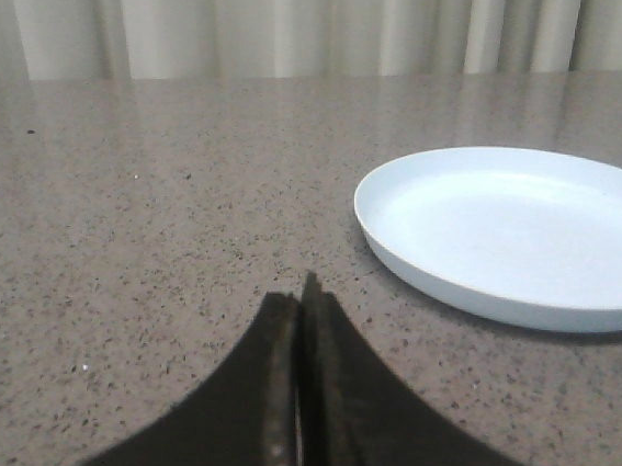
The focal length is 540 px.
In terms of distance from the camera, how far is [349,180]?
0.384m

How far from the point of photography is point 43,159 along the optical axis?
16.65 inches

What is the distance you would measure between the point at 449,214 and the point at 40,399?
9.35 inches

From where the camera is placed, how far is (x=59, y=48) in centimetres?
65.5

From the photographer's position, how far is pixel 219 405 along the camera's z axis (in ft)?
0.241

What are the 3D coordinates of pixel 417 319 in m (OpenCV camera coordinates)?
(0.047, 0.039, 0.243)

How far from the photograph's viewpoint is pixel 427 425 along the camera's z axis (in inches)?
2.80

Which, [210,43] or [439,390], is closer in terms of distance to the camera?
[439,390]

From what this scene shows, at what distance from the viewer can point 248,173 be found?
1.294 ft

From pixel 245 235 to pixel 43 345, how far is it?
12.1 cm

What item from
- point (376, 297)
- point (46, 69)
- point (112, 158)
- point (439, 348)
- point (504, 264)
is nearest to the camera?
point (439, 348)

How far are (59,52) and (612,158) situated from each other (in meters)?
0.615

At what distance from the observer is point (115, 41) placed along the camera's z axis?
26.36 inches

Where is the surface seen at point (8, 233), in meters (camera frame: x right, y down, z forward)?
(-0.178, 0.000, 0.317)

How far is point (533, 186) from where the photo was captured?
0.360 meters

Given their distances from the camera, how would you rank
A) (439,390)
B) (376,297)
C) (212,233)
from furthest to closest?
(212,233), (376,297), (439,390)

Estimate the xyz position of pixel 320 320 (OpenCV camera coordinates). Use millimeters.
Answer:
(2, 17, 103)

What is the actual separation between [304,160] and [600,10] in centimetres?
50.0

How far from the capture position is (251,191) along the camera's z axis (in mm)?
367

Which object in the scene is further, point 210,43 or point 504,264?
point 210,43

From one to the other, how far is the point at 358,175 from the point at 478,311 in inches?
6.81

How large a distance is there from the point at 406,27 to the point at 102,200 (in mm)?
459

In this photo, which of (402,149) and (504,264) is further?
(402,149)
